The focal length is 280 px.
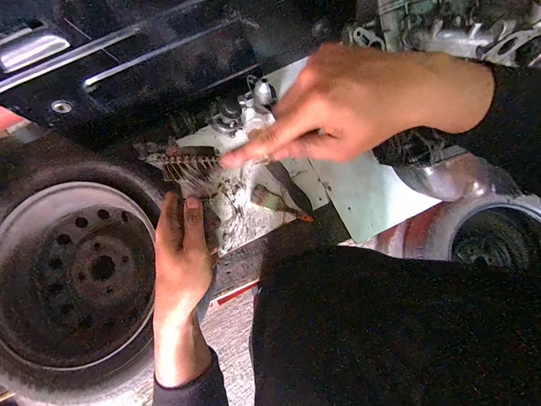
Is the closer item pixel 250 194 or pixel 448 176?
pixel 448 176

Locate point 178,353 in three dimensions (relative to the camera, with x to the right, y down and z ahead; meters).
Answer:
(-0.096, 0.157, 0.297)

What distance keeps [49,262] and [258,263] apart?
0.512 meters

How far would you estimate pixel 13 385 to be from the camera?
1.883ft

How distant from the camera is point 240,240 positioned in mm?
777

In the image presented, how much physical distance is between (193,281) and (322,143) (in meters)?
0.178

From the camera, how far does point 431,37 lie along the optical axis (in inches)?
20.45

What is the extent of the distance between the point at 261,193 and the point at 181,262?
524mm

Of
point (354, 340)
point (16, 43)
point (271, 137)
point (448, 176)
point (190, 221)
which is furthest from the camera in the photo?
point (354, 340)

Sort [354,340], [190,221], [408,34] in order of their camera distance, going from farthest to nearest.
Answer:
[354,340] > [408,34] > [190,221]

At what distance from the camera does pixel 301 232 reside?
2.575 feet

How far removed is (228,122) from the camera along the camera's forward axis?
0.790 meters

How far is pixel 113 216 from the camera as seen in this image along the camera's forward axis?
753 millimetres

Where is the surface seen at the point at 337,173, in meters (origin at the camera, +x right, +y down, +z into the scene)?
(0.186, -0.080, 0.781)

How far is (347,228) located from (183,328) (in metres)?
0.582

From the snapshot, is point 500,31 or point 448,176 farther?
point 448,176

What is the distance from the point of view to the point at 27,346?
0.595m

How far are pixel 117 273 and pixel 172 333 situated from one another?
524 mm

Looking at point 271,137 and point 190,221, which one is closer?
point 271,137

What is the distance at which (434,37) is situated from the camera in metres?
0.517

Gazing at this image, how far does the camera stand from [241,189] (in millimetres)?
800

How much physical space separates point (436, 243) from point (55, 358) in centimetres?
109.3

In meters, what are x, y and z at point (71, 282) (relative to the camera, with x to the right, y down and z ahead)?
(-0.479, 0.190, 0.682)
